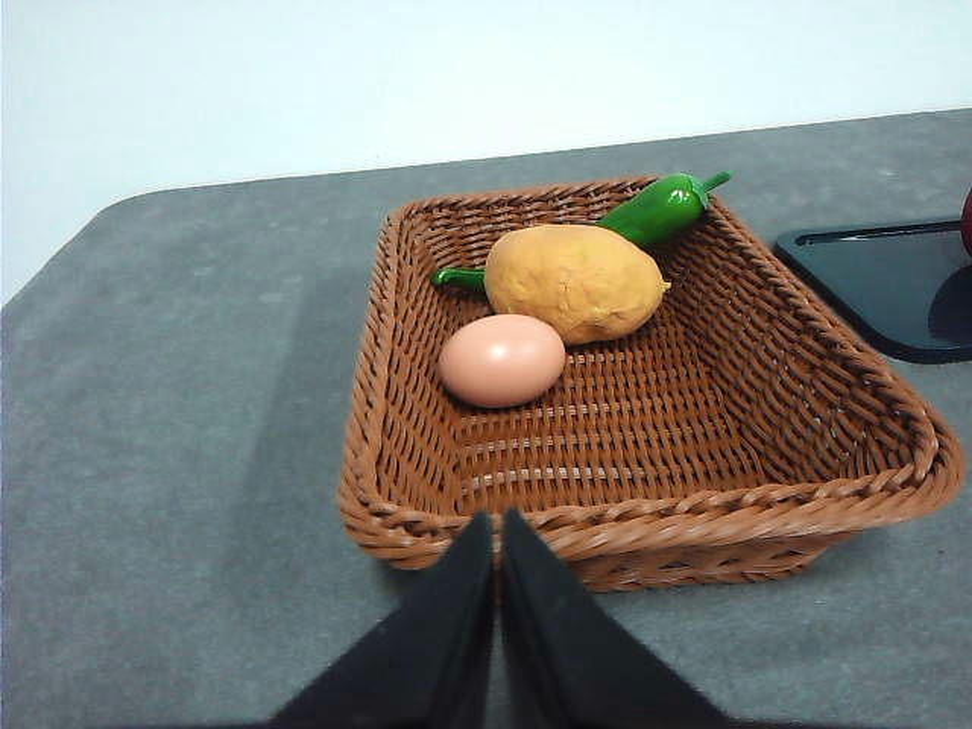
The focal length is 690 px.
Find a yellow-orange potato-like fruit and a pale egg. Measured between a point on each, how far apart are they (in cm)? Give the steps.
Yellow-orange potato-like fruit: pixel (577, 280), depth ≈ 33.6 cm
Pale egg: pixel (501, 360), depth ≈ 30.9 cm
Difference across the image ≈ 5.4 cm
Depth difference = 33.6 - 30.9 = 2.7 cm
Total distance = sqrt(difference across the image^2 + depth difference^2) = sqrt(5.4^2 + 2.7^2) = 6.0 cm
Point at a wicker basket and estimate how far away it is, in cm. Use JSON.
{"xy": [851, 441], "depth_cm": 24.9}
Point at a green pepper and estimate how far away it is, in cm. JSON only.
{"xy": [653, 210], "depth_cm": 38.7}
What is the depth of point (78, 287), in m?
0.499
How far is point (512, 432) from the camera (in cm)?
31.7
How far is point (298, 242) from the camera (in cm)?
54.9
